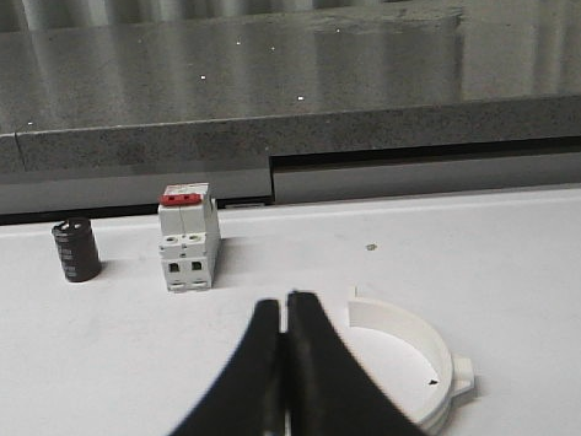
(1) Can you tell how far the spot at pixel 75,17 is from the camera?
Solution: approximately 108.7 centimetres
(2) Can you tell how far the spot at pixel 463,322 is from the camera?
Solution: approximately 42.4 centimetres
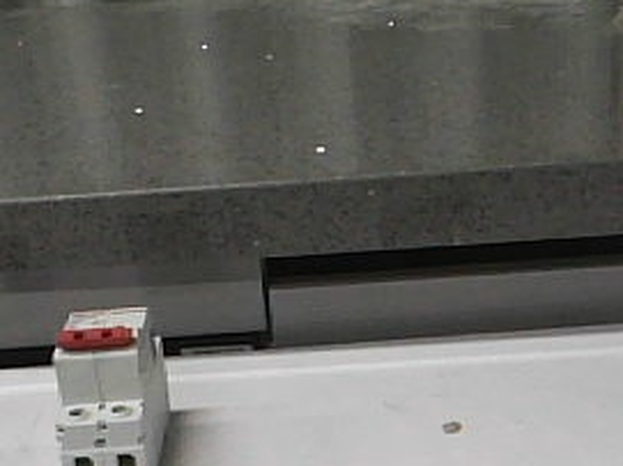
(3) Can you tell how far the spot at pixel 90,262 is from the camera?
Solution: approximately 56.5 centimetres
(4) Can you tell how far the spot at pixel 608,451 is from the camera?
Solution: approximately 48.5 centimetres
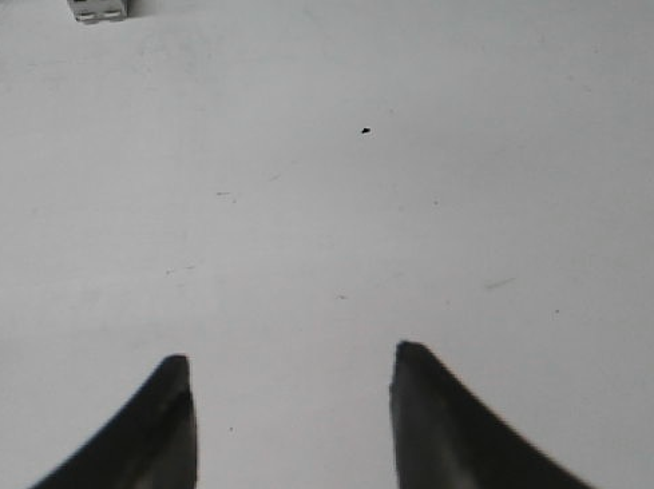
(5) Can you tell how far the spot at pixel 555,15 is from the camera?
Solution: approximately 44.9 centimetres
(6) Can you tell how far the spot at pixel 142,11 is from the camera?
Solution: approximately 44.7 centimetres
